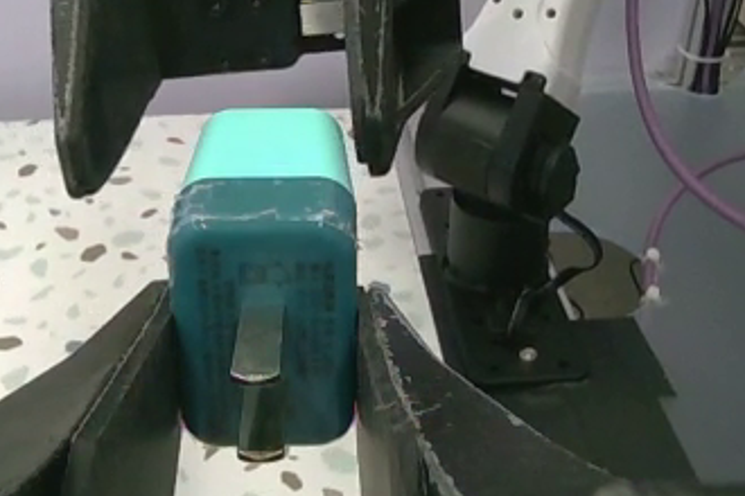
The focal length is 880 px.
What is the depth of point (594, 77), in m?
0.83
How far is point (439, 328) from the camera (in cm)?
54.9
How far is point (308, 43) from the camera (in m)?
0.23
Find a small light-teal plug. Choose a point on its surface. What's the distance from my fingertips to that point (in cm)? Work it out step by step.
Where the fingertips would meet: at (268, 301), depth ≈ 14.8 cm
Small light-teal plug: at (265, 210), depth ≈ 12.3 cm
Forward = object depth - fingertip depth = 12.3 - 14.8 = -2.5 cm
Right of the fingertips ≈ 0.1 cm
Down from the fingertips ≈ -1.7 cm
Total distance = sqrt(forward^2 + right^2 + down^2) = sqrt((-2.5)^2 + 0.1^2 + (-1.7)^2) = 3.0 cm
